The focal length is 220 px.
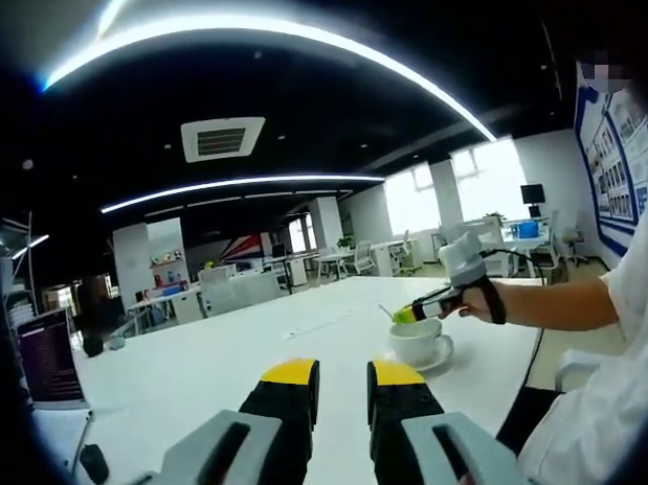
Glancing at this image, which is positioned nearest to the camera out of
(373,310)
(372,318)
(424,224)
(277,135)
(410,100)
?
(372,318)

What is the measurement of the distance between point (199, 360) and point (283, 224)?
18.461ft

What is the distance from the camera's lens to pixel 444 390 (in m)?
0.246

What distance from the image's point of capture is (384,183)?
5999mm

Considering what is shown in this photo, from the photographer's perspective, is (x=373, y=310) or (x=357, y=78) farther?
(x=357, y=78)

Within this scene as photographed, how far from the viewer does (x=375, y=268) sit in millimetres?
4502

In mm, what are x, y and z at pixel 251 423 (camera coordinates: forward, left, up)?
(49, 24, -56)

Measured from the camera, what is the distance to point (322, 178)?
4.820m

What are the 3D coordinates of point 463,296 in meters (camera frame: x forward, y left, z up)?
(0.288, -0.217, -0.081)

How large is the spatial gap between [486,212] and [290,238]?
480.3cm

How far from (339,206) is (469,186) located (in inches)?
144.80

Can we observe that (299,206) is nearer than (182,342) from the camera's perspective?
No

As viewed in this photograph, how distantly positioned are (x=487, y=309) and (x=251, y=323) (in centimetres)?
81.0

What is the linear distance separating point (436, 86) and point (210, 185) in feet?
12.443

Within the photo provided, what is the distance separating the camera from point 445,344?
1.023 ft

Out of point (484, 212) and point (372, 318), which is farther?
point (484, 212)

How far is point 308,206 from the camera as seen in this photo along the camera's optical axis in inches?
239.01

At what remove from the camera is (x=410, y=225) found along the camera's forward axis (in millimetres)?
5582

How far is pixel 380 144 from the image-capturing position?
148.01 inches

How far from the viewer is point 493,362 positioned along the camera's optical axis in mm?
258

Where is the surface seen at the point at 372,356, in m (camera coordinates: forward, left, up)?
(0.417, -0.101, -0.243)

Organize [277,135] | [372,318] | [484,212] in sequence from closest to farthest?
[372,318], [277,135], [484,212]

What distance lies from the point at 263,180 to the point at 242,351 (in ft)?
13.122
